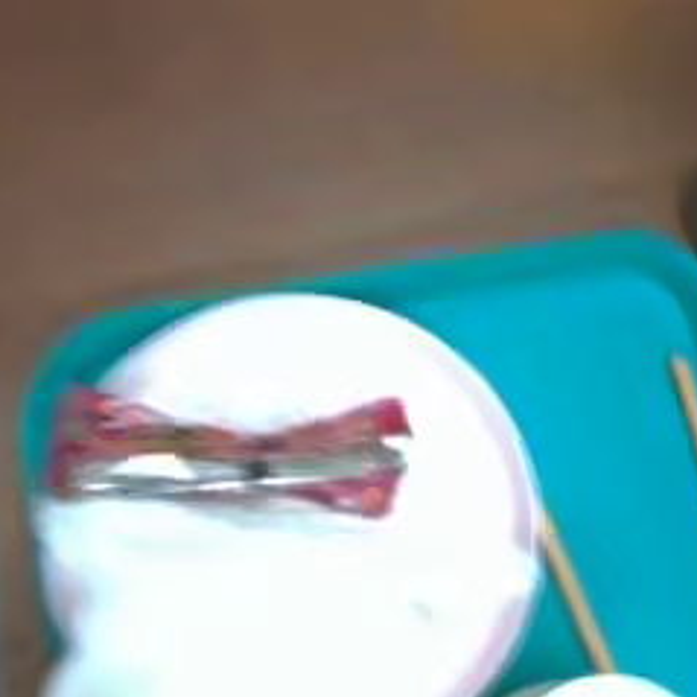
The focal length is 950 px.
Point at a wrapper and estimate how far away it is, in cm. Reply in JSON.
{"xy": [228, 453], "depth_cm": 34.8}
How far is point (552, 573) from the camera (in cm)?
39.9
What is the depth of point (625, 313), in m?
0.432
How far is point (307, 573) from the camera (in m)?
0.381
